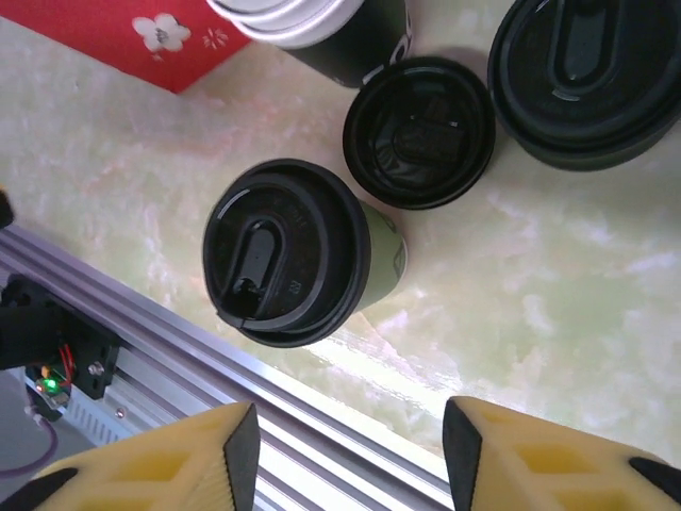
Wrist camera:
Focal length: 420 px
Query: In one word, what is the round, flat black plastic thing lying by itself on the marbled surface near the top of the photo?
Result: Lid
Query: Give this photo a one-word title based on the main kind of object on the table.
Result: Cups
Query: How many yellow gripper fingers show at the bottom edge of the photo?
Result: Two fingers
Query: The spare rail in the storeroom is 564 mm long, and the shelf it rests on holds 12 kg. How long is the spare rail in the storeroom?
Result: 564 mm
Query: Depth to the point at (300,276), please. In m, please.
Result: Roughly 0.176 m
